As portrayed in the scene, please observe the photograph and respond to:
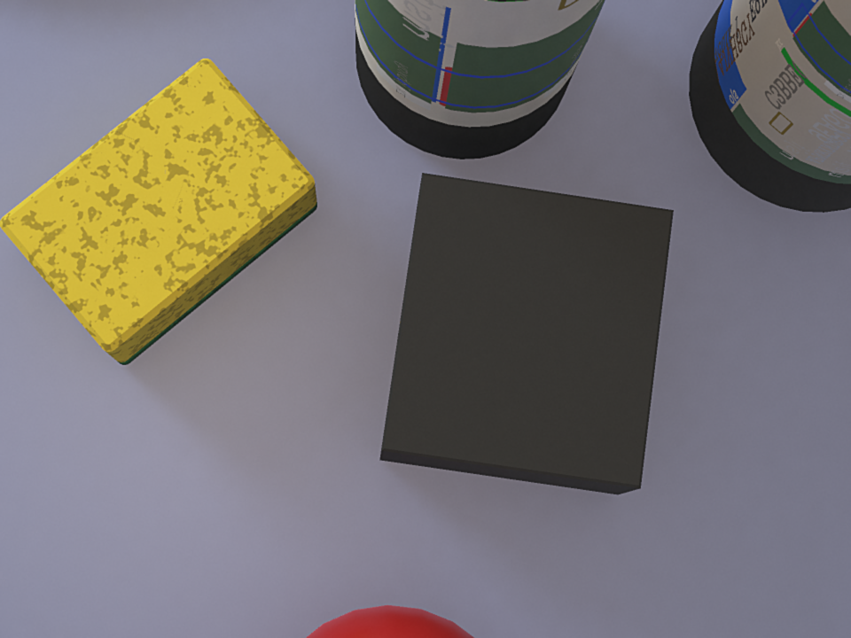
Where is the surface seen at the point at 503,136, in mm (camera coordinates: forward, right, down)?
(508, 26, -61)

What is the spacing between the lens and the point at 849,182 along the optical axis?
491 mm

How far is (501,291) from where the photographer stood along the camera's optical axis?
0.479 metres

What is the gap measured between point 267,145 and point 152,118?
38mm

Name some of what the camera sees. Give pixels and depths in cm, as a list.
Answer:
- box [528, 335]: 47.7 cm

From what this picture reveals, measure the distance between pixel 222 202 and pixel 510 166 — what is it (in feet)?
0.343

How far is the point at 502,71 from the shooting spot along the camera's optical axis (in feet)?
1.434

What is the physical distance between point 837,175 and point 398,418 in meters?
0.159

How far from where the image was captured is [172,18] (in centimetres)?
53.5

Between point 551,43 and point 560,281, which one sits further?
point 560,281

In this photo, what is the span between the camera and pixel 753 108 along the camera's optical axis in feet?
1.566

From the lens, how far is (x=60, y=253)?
1.588 ft

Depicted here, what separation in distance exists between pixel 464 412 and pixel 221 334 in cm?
9.6

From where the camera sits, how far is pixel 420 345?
47.5cm

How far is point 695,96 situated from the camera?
529 mm

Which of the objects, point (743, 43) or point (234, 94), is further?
point (234, 94)

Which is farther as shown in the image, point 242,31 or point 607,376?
point 242,31

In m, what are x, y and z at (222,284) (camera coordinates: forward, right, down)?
(0.516, -0.069, -0.012)
